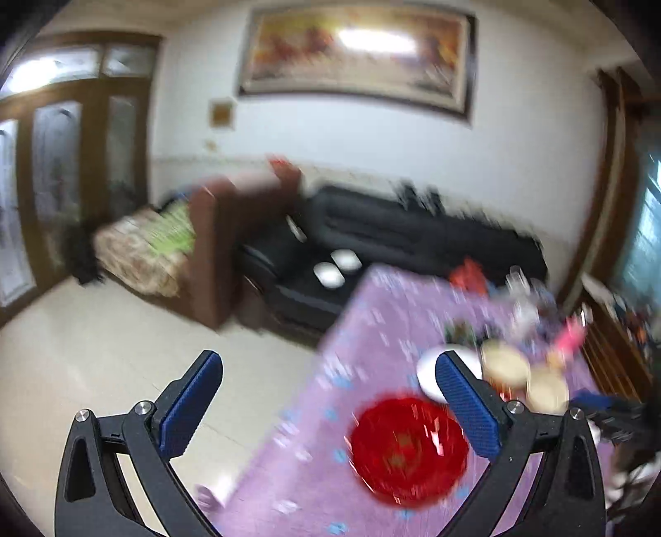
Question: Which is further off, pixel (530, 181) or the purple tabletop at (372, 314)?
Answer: Pixel (530, 181)

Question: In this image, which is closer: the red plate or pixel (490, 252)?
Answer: The red plate

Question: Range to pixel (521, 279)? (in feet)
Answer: Approx. 4.4 feet

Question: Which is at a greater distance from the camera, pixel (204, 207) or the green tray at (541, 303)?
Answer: Can't see any green tray

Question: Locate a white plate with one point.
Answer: (428, 370)

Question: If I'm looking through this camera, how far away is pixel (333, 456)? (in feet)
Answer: Approx. 1.0 feet

